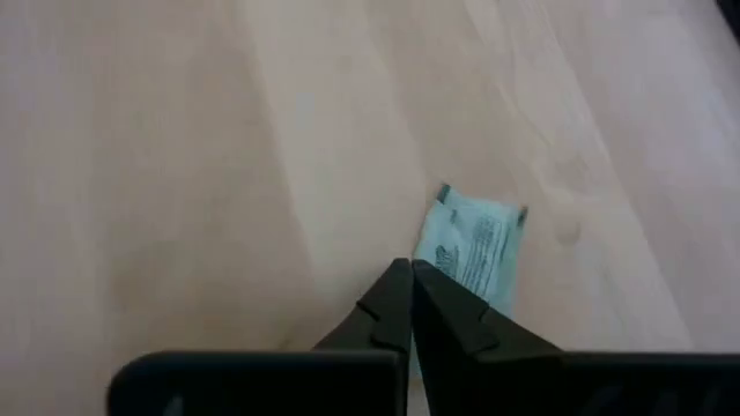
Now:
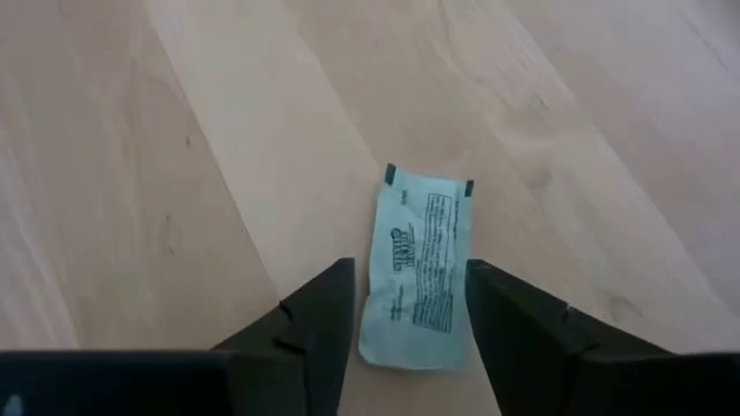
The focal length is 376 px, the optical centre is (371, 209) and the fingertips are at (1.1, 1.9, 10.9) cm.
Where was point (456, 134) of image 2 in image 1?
[506, 175]
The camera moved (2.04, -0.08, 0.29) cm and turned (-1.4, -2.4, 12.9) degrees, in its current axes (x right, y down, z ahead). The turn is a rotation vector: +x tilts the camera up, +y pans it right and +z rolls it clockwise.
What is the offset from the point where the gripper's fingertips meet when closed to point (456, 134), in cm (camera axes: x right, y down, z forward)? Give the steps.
Match in image 1: (506, 175)
Lens distortion: small
Corrected for the turn = (506, 175) rotated by (1.4, 2.4, -12.9) degrees = (512, 134)
Shift in x = 512 - 456 = 56 px
Pixels from centre = 512 - 371 = 141 px
Depth = (focal length * move right - pixels from centre * move ahead) / shift = (376 * 2.04 - 141 * 0.29) / 56 = (767.04 - 40.89) / 56 = 726.15 / 56 = 13.0 cm
Right of the camera = (x - centre x) * depth / focal length = (456 - 371) * 13.0 / 376 = 2.9 cm
Down from the camera = (y - centre y) * depth / focal length = (134 - 209) * 13.0 / 376 = -2.6 cm
Offset = (right, down, depth) - fingertips = (2.9, -2.6, 13.0) - (1.1, 1.9, 10.9) = (1.8, -4.5, 2.1) cm
Would the fingertips close on that exact spot? no
